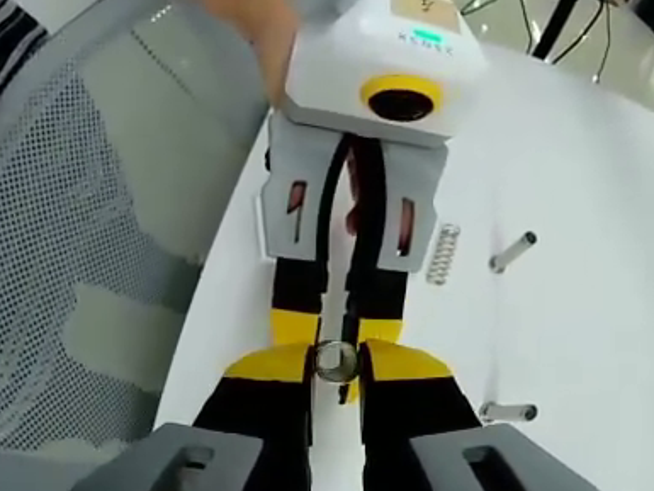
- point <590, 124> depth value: 38.0 centimeters
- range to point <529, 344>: 26.1 centimeters
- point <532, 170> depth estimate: 33.5 centimeters
